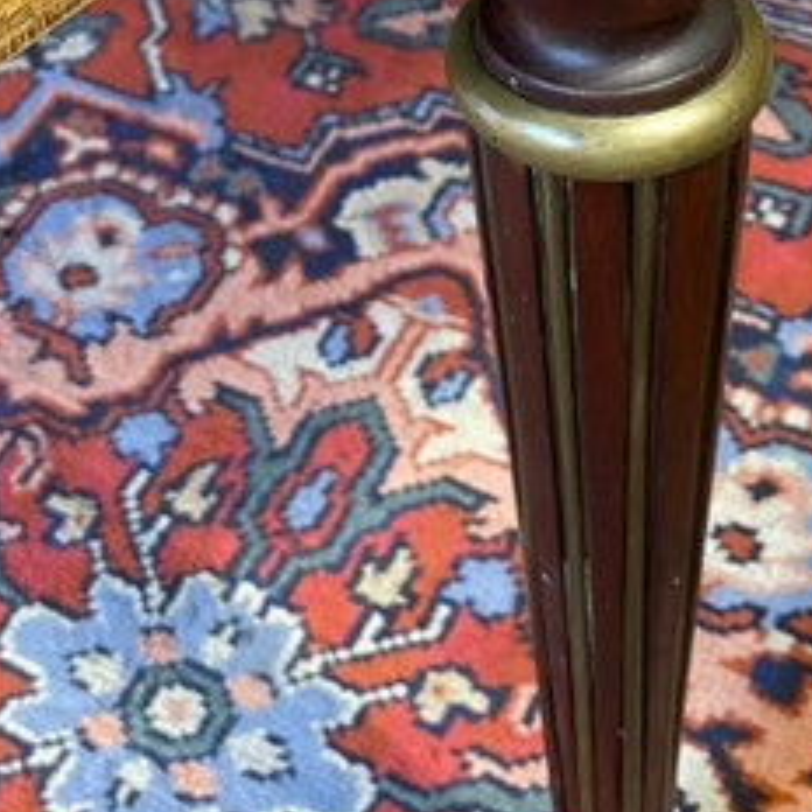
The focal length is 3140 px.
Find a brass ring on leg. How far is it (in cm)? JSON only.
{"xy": [614, 131], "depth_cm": 84.1}
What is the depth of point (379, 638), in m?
1.217
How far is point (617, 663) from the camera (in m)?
0.974
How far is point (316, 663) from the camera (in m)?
1.211
